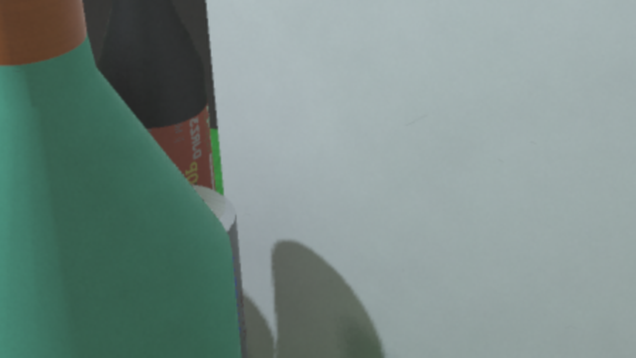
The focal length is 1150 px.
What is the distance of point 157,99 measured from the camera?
0.622 m

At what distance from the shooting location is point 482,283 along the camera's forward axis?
1.668ft

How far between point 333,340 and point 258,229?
0.068m

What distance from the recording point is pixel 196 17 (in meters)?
2.848

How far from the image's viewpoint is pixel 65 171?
0.262 meters

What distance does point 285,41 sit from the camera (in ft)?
1.694

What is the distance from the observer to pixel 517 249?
0.488 metres

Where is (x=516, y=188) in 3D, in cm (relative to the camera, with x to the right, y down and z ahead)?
(8.2, 0.4, 47.5)

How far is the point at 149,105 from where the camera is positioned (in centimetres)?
62.3

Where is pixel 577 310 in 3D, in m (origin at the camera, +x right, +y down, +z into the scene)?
(0.109, 0.056, 0.483)

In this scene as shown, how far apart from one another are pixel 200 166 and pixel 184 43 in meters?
0.073

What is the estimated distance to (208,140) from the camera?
0.661 metres
